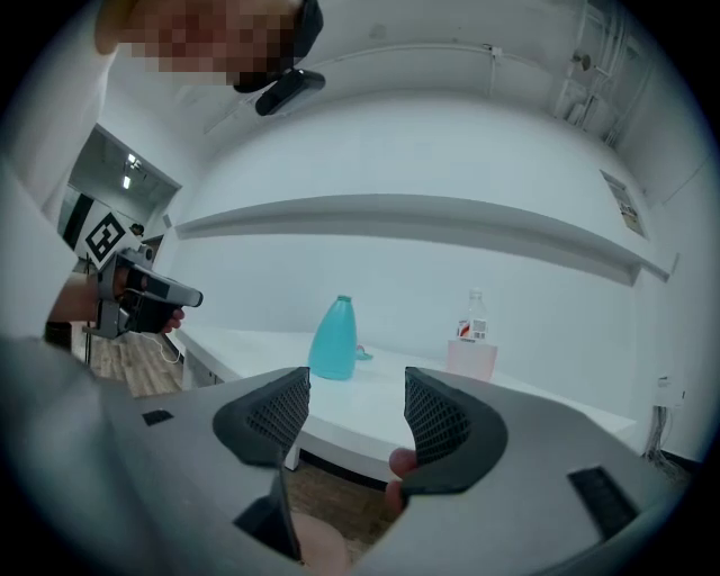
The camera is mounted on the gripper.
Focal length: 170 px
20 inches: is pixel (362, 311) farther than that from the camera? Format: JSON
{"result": true}
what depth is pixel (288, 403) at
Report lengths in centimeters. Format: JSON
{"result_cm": 7.1}
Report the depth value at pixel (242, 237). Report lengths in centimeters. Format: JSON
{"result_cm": 124.0}
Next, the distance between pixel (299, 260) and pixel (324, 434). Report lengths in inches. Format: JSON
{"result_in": 38.3}
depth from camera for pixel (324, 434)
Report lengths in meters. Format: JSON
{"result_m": 0.135}
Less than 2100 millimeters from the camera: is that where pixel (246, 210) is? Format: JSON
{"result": true}
